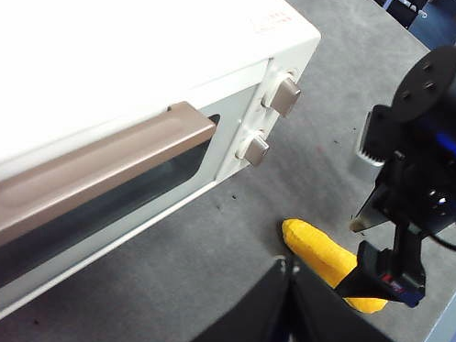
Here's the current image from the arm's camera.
<question>Which way and how far, horizontally and vertically, to line the fingers up with the oven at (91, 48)?</question>
<answer>Left 11.2 cm, then up 6.1 cm.</answer>
<question>Question for the scene: gripper goes 7 cm ahead in its facing direction — is the oven still beyond it? Reply YES or NO.</question>
<answer>YES.</answer>
